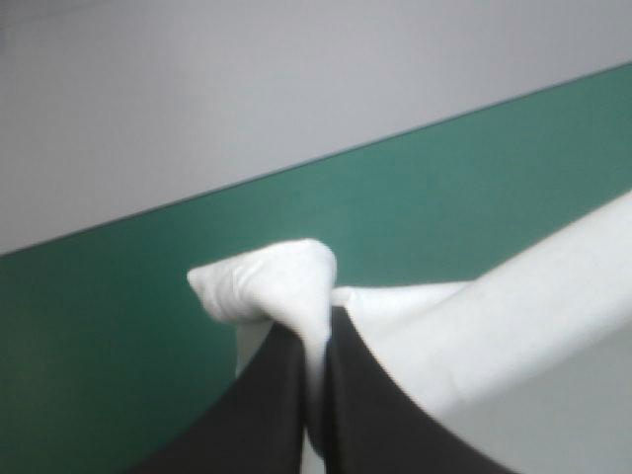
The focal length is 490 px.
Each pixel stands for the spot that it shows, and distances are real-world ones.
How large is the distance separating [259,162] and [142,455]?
24.0 centimetres

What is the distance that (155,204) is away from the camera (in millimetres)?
411

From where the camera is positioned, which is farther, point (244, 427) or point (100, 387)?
point (100, 387)

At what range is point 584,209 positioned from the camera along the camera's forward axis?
394 mm

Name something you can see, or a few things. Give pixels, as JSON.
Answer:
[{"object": "T-shirt", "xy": [513, 316]}]

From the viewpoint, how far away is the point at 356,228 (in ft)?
1.279

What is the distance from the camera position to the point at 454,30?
51.9 cm

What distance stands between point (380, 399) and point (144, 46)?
1.727 ft

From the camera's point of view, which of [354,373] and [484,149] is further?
[484,149]

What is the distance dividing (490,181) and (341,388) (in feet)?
1.198

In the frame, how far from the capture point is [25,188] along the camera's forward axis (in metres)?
0.426

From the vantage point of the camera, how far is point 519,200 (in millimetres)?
399

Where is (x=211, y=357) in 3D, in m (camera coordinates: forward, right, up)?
(0.337, -0.069, -0.100)

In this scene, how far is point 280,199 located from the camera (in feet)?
1.339

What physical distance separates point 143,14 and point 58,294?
0.339 m

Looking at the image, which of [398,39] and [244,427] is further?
[398,39]

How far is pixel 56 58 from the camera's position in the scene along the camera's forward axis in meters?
0.517

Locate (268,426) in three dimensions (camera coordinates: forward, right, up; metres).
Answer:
(0.069, -0.006, -0.030)
